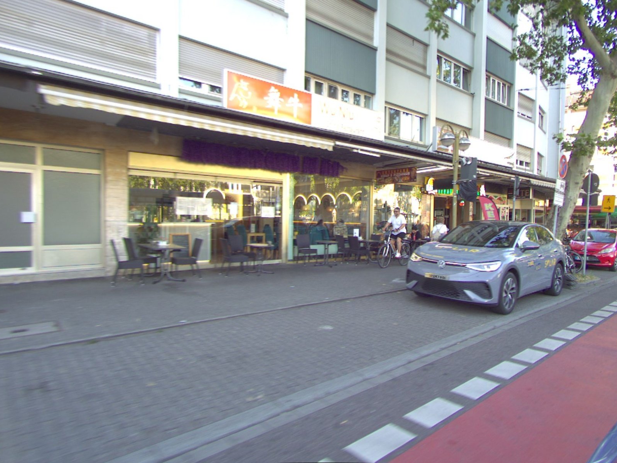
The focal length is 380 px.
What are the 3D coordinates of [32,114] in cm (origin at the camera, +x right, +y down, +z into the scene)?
(-538, -220, 771)

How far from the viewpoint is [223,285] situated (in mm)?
7926

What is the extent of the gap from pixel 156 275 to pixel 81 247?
162 centimetres

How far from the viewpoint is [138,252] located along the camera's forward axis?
33.1ft

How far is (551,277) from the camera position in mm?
7831

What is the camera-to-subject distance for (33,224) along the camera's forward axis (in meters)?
7.97

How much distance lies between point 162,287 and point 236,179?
3.89m

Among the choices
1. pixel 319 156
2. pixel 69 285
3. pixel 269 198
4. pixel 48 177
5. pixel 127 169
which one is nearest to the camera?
pixel 69 285

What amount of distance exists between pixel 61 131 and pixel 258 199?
1046cm

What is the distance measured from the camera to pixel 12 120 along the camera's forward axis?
7.55 meters

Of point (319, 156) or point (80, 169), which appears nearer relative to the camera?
point (80, 169)

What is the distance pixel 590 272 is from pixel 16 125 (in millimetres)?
15652

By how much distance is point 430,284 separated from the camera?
267 inches

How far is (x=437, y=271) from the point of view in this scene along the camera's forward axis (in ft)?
22.0

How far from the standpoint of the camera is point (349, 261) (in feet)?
39.8

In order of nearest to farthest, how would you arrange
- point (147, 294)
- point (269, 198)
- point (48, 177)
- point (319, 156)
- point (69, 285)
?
point (147, 294), point (69, 285), point (48, 177), point (319, 156), point (269, 198)

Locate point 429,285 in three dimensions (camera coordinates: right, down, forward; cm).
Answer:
(213, 91, 667)

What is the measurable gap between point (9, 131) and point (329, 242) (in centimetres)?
760

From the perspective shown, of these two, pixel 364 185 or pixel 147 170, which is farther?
pixel 364 185

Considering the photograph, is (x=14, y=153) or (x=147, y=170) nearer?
(x=14, y=153)

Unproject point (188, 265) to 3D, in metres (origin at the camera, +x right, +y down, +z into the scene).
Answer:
(-2.97, 0.82, 9.67)

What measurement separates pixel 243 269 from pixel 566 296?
294 inches

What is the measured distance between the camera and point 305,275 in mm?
9337
